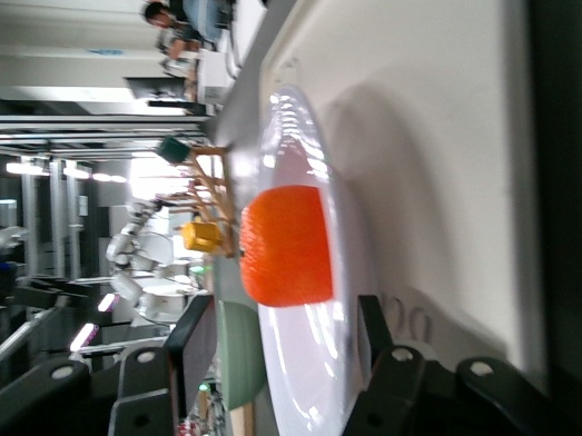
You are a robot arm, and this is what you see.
Relative to where the jaws point in the wrist view, the plate near (x=342, y=225) is 4cm up.
To grasp the plate near (x=342, y=225), the jaws have to slide right.
